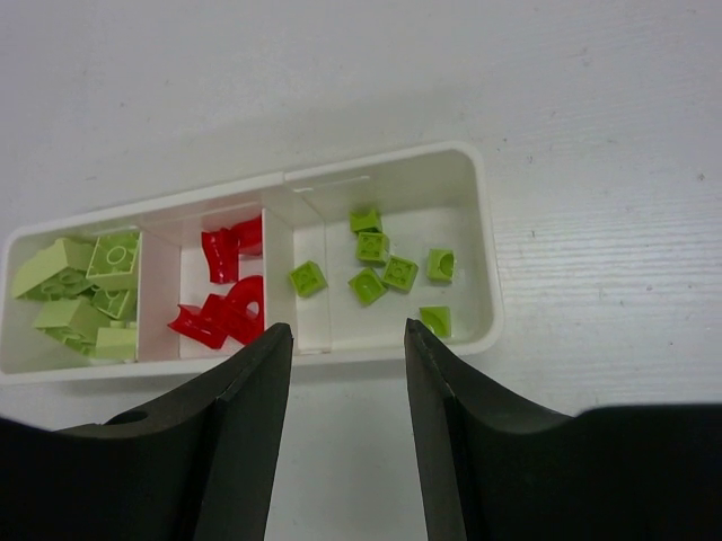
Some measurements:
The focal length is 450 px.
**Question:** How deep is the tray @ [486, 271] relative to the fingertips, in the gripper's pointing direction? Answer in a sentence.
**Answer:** In the gripper's forward direction, the gap from the tips to the tray @ [486, 271] measures 4.4 centimetres.

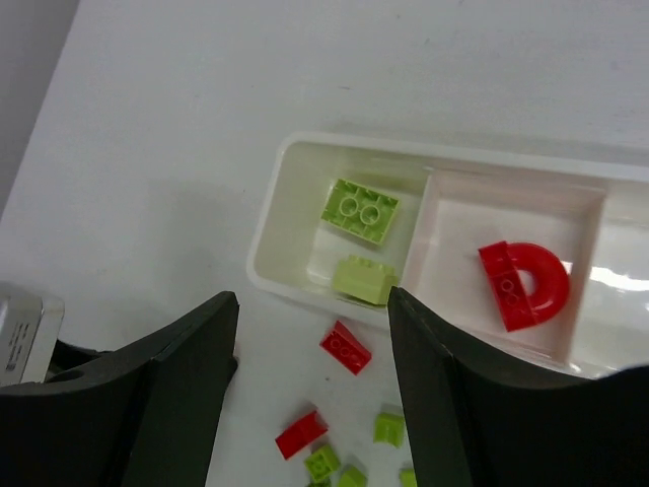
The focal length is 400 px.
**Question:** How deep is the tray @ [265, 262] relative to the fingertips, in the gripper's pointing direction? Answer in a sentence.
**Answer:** In the gripper's forward direction, the gap from the tips to the tray @ [265, 262] measures 7.2 centimetres.

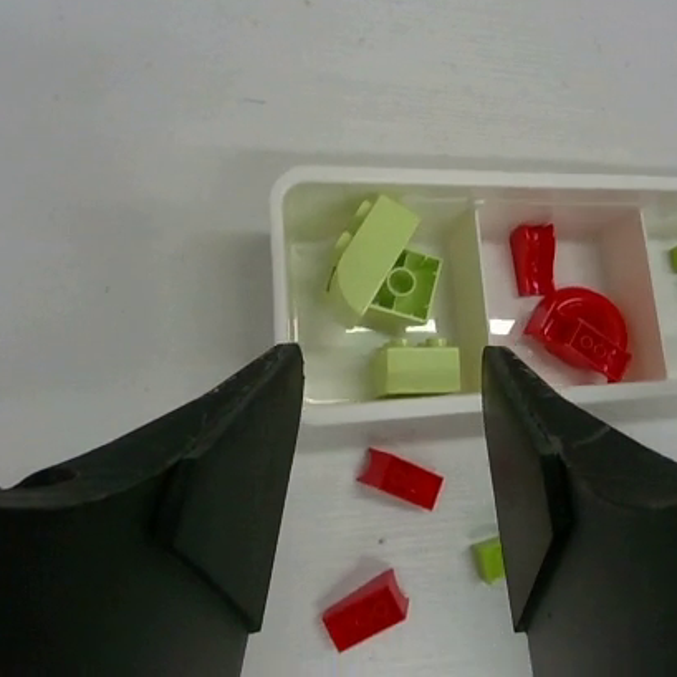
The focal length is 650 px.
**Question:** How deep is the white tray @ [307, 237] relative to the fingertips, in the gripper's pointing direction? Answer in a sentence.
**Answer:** In the gripper's forward direction, the gap from the tips to the white tray @ [307, 237] measures 12.6 centimetres.

